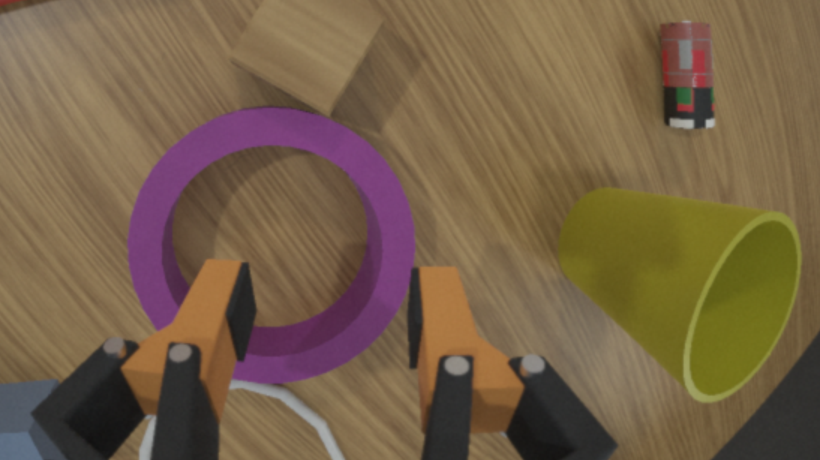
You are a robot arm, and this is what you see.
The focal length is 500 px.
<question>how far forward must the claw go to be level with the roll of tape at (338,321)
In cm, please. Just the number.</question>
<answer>4.0</answer>
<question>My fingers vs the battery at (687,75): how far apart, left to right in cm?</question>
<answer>15.4 to the right</answer>
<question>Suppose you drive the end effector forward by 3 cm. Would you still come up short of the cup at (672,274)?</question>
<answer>nope</answer>
